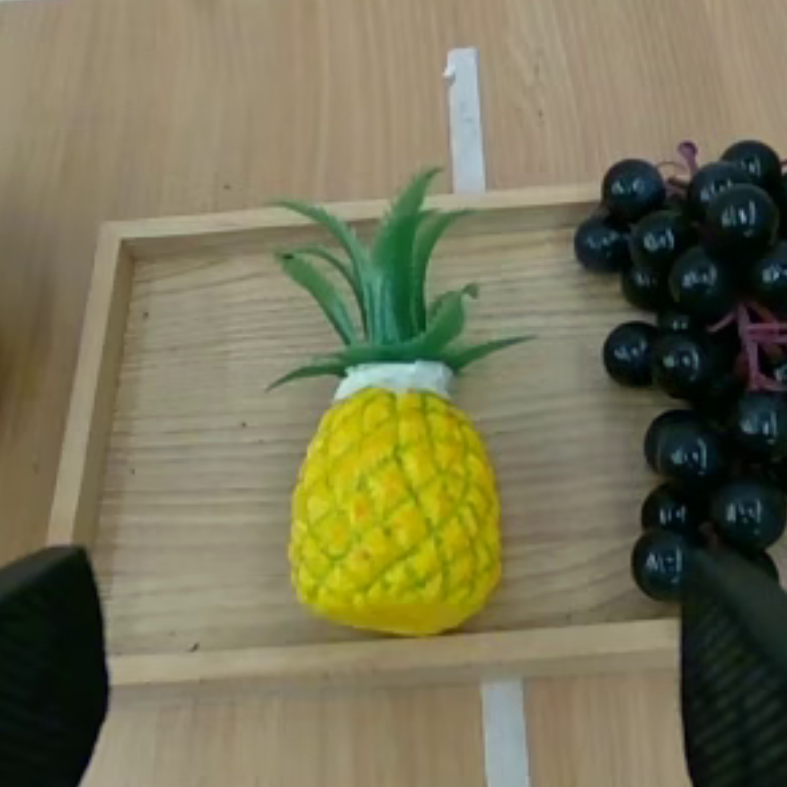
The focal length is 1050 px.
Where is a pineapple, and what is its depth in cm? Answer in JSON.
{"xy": [397, 532], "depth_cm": 26.0}
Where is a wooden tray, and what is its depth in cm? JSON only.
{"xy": [181, 451], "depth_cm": 33.8}
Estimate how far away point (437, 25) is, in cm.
43.7
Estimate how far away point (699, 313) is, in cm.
31.1
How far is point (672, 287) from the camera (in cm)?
31.1
